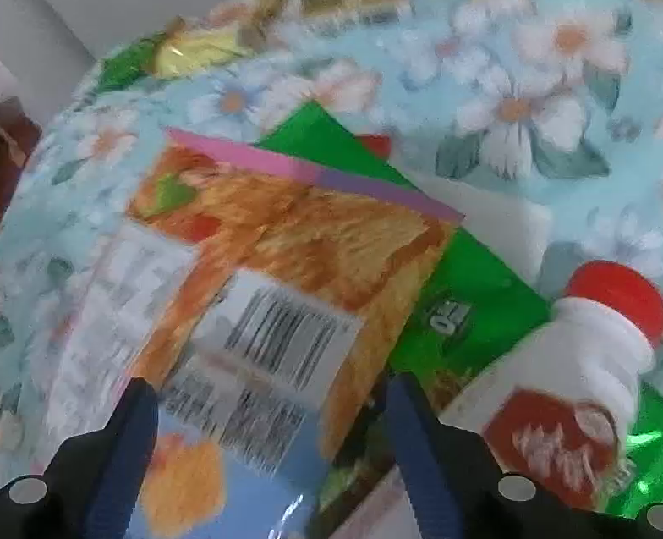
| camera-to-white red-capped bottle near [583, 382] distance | 131 mm |
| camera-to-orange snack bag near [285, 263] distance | 166 mm |
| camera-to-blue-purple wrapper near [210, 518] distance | 140 mm |
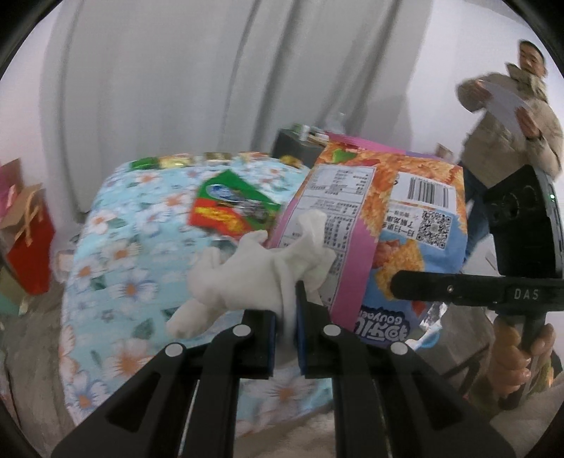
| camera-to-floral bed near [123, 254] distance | 238 mm |
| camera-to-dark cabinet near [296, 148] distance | 1225 mm |
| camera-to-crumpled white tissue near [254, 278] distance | 100 mm |
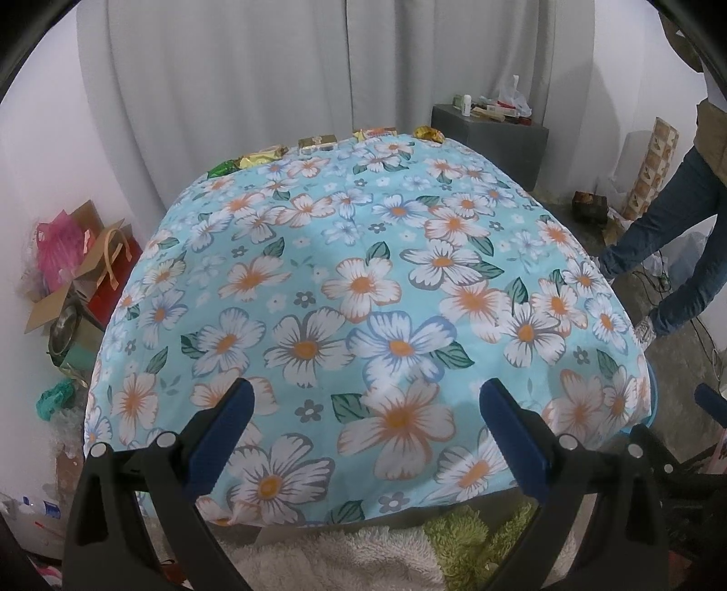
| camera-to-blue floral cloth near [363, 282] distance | 231 mm |
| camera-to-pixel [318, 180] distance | 358 mm |
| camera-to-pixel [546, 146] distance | 1097 mm |
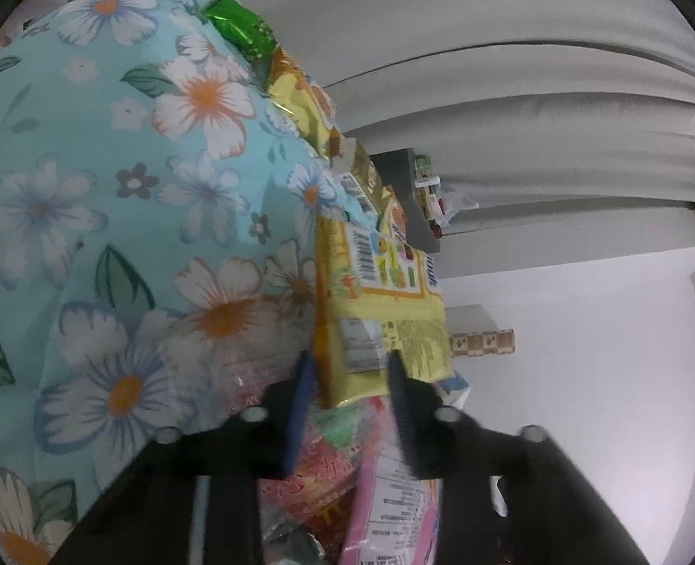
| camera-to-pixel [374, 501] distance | 112 mm |
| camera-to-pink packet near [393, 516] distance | 114 mm |
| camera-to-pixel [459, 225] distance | 1575 mm |
